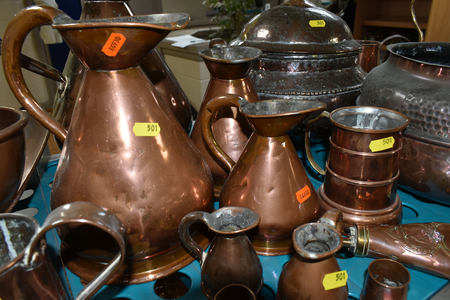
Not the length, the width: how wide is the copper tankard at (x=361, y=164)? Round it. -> Looks like 0.10 m.
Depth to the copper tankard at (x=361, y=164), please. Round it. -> About 0.48 m.
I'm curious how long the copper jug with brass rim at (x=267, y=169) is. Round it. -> I make the copper jug with brass rim at (x=267, y=169) about 0.16 m.
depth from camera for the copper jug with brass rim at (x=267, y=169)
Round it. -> Its depth is about 0.44 m.
